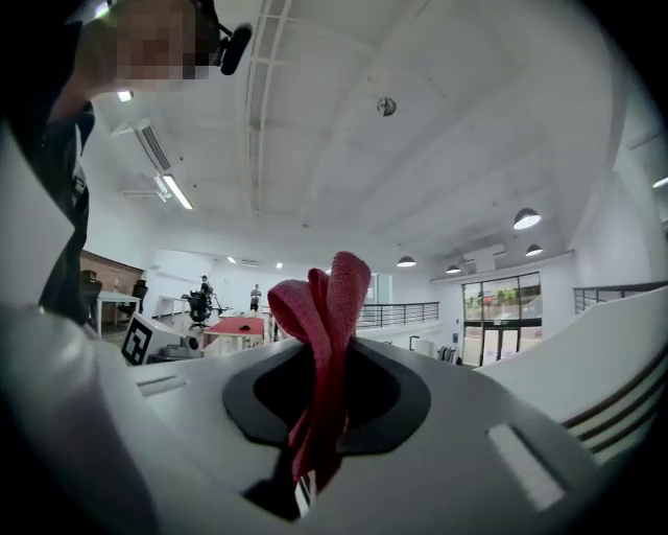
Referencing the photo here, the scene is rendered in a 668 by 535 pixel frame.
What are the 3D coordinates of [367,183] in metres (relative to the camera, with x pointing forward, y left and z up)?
(2.898, -0.658, 1.538)

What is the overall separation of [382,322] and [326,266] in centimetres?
280.4

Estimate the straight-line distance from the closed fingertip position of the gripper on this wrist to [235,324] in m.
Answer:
2.123

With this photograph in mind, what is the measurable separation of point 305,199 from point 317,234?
133.8 cm

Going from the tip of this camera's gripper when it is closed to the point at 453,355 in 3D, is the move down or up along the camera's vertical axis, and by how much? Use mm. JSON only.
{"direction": "down", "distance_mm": 3682}

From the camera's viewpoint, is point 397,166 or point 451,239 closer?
point 397,166

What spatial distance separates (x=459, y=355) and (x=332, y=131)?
26.324 ft

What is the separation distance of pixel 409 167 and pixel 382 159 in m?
0.525

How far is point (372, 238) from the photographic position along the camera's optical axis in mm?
4843

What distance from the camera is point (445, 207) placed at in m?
3.089

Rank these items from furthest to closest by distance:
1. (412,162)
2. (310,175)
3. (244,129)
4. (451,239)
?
1. (451,239)
2. (310,175)
3. (412,162)
4. (244,129)

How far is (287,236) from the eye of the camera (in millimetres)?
4440

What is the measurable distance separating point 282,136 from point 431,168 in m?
2.589

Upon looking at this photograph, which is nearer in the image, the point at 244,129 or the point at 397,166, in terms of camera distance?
the point at 244,129

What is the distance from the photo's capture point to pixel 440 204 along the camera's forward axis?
303.6 cm

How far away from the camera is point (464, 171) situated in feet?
6.969

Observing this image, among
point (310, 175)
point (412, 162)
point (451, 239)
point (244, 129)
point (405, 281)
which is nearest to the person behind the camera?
point (244, 129)

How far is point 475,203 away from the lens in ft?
8.775

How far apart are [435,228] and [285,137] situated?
13.708 feet

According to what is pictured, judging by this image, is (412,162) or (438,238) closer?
(412,162)

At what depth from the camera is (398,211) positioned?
11.682 ft

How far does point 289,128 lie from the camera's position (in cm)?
189.3

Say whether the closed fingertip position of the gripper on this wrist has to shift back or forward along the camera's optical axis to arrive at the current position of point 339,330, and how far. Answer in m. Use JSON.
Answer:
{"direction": "back", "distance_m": 0.029}

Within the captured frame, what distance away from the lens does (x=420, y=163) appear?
2.268 metres

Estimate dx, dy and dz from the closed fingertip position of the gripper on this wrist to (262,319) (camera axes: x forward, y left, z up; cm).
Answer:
(216.9, 114.2, -87.7)

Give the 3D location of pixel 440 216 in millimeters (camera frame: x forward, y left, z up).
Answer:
(3414, -2658, 1099)

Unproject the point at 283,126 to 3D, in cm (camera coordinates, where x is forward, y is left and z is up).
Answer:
(186.9, 77.4, 201.2)
